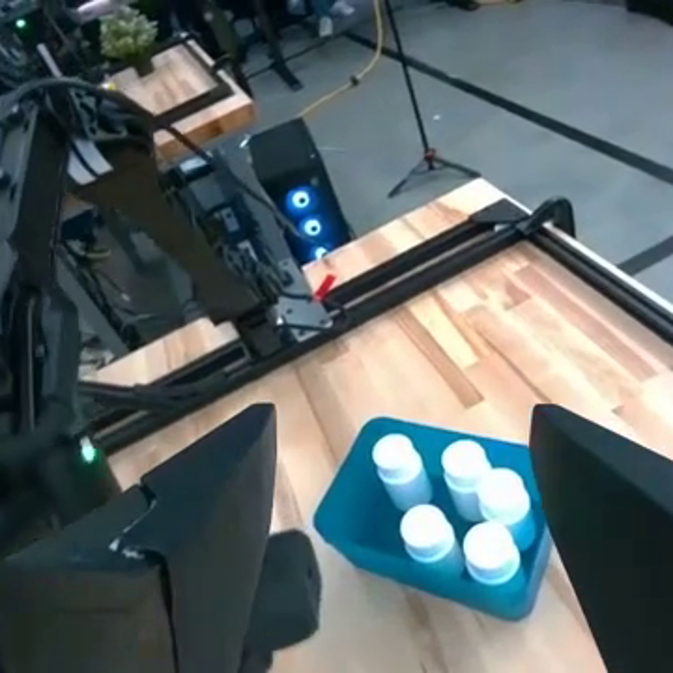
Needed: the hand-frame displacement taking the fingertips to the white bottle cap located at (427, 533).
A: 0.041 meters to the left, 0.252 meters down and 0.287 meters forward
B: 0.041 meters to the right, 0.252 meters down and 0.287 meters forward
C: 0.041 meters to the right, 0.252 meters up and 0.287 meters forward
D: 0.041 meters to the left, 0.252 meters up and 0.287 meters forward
B

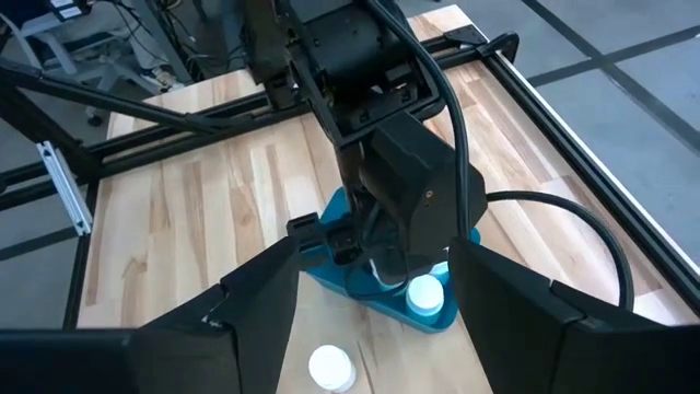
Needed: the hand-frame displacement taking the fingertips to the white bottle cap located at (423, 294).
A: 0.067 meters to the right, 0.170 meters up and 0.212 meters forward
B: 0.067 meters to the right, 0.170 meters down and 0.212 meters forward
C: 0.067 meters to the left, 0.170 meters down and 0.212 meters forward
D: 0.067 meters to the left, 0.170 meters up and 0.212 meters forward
B

